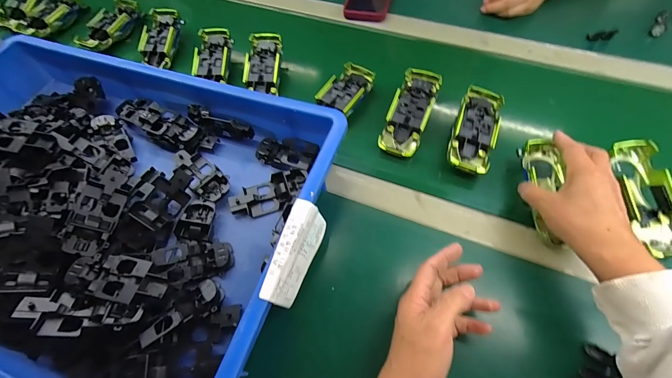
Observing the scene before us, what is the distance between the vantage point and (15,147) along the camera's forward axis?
1.217 feet

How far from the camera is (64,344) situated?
0.301m

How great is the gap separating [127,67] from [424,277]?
45.7cm

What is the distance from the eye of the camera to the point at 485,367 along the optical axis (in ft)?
1.252

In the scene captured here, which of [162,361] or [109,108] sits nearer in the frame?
[162,361]

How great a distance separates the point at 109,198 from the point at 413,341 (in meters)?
0.368

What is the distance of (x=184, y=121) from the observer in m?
0.442

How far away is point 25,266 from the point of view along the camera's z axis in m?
0.318

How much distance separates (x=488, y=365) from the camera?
1.252 feet

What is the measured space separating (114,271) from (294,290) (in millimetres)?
181

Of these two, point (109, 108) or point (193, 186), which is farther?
point (109, 108)

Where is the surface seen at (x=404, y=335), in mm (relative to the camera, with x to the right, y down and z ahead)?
(58, 124, 263)

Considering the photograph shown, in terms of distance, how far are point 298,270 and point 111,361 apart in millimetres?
195

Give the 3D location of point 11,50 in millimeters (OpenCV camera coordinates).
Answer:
(-521, -222, 500)

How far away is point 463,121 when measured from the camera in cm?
42.3

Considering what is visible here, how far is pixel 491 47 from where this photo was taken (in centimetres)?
54.2

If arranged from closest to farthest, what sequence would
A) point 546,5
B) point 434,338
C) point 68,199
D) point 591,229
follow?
point 434,338
point 591,229
point 68,199
point 546,5

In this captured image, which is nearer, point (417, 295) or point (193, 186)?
point (417, 295)

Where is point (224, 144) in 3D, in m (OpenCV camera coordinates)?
(-0.160, -0.063, 0.444)

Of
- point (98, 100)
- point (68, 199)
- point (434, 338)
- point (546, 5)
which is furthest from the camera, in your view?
point (546, 5)

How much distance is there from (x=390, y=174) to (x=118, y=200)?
1.142ft

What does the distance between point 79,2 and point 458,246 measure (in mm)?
864

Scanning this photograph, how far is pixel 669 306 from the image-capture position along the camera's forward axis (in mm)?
222
